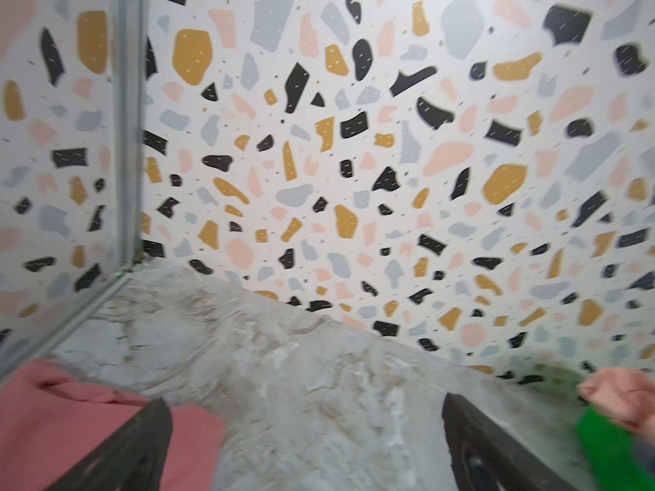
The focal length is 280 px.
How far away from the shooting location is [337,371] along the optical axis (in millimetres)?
445

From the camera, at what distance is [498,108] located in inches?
16.54

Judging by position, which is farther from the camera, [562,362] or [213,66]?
[562,362]

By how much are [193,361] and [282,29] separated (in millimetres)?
439

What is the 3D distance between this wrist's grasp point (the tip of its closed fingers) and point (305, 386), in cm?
34.0

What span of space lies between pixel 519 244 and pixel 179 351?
22.67 inches

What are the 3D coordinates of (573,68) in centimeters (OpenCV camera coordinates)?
(32.4, -21.9, 40.2)

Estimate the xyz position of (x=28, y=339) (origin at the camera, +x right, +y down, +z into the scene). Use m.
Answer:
(-0.412, 0.120, 0.344)

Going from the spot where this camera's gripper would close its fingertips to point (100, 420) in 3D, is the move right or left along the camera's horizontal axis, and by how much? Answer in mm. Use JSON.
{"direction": "left", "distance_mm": 211}

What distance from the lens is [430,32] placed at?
1.254 ft

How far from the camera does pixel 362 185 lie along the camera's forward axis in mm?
465

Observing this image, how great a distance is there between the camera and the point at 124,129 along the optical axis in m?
0.398

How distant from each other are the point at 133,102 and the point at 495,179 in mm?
562

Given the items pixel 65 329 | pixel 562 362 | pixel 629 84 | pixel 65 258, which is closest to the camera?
pixel 65 329

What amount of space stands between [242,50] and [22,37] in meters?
0.229

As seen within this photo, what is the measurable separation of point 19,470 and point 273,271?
1.262 feet

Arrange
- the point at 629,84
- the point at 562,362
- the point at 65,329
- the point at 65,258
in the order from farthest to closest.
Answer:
the point at 562,362, the point at 629,84, the point at 65,258, the point at 65,329

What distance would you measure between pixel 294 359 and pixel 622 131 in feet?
1.877

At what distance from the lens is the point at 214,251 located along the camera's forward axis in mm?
515

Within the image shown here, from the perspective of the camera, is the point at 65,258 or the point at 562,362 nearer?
the point at 65,258

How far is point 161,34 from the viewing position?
1.222ft

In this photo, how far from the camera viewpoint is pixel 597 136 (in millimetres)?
437

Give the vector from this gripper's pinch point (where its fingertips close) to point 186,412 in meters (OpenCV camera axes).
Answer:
(-0.143, 0.112, 0.185)

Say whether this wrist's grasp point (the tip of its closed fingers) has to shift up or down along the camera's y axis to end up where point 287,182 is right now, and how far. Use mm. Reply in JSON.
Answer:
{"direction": "up", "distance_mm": 152}

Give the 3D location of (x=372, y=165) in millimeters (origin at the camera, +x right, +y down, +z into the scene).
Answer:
(70, -117, 452)

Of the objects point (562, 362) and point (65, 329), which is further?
point (562, 362)

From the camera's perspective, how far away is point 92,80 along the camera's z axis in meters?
0.343
